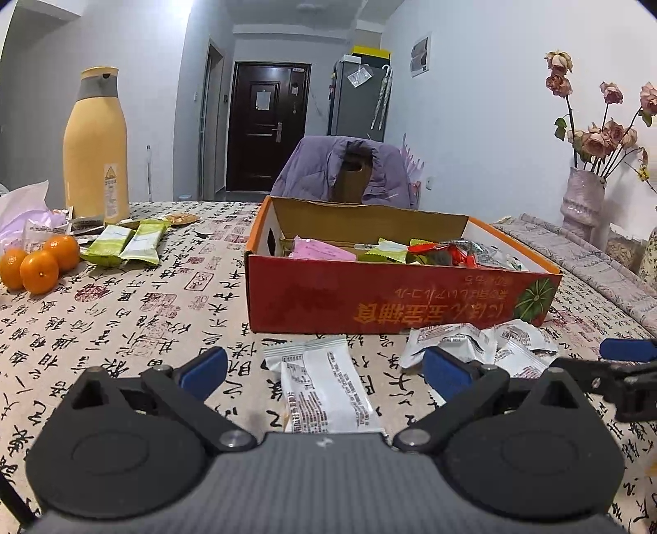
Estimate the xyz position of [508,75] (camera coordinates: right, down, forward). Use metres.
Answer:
(0.844, -0.918, 1.013)

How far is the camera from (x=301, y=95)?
4.133 meters

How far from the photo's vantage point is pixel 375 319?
257 millimetres

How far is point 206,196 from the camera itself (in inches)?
144.83

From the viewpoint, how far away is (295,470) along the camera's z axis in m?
0.049

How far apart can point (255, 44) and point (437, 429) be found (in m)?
5.067

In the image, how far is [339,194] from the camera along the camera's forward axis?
4.122ft

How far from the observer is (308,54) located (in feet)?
12.398

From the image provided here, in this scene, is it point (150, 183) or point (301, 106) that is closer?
point (150, 183)

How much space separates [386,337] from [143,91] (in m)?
2.934

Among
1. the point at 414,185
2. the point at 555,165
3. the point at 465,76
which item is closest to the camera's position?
the point at 555,165

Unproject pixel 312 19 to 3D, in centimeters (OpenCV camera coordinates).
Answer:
(-18.1, -345.5, 310.6)

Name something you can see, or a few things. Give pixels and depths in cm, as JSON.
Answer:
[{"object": "tall yellow bottle", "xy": [97, 144], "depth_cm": 39.0}, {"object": "red cardboard box", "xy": [394, 300], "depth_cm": 24.9}, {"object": "purple jacket", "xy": [311, 168], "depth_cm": 119.6}]

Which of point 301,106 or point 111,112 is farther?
point 301,106

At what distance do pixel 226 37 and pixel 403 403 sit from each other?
15.044 feet

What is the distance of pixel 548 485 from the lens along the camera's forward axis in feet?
0.115

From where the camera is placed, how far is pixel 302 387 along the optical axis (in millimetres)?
182

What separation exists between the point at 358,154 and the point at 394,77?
2.052 m
